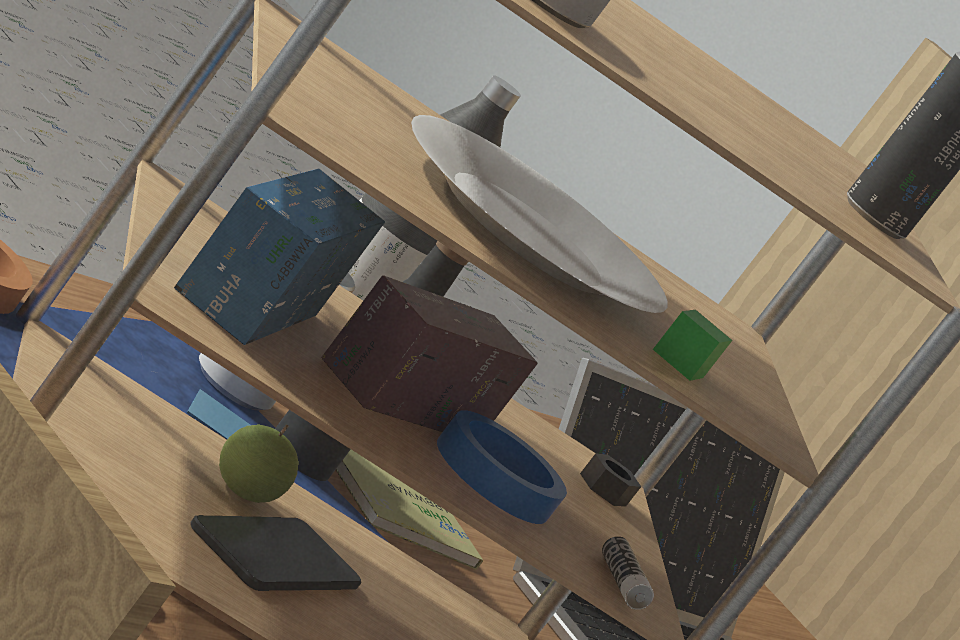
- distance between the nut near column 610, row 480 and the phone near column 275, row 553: 1 ft
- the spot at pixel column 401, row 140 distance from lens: 8 ft
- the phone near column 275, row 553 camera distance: 8 ft
